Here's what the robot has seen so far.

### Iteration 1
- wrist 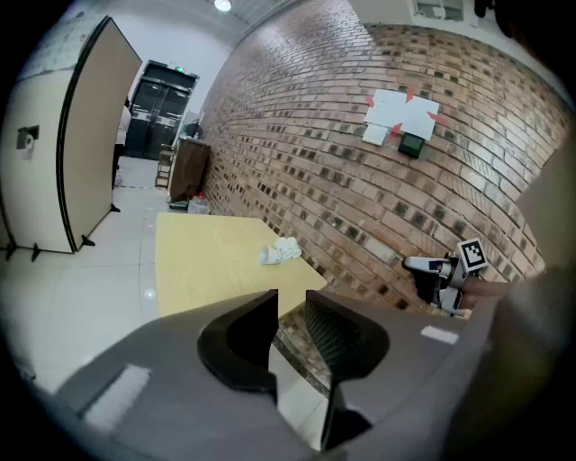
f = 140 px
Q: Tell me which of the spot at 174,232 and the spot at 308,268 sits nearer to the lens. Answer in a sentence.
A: The spot at 174,232 is closer.

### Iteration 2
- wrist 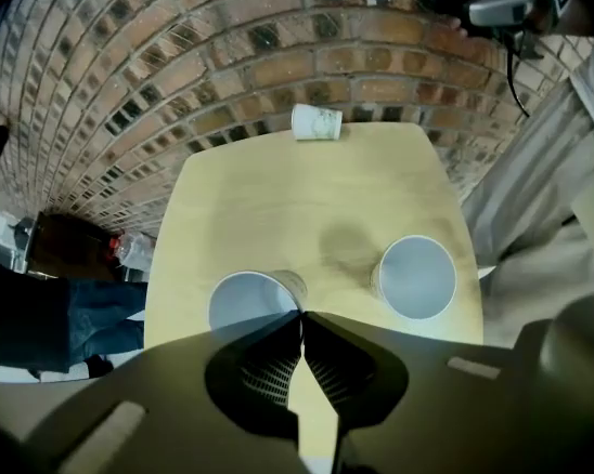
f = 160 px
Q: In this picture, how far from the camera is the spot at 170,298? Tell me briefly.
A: Somewhere near 25.4 centimeters.
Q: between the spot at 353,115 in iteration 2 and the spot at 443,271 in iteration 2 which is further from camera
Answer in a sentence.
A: The spot at 353,115 in iteration 2 is further.
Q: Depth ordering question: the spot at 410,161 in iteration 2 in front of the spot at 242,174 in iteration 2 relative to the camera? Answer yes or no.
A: yes
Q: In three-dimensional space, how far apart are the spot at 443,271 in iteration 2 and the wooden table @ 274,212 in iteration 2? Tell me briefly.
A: Just about 23.7 centimeters.
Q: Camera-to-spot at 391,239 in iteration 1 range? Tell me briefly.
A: Somewhere near 44.9 centimeters.
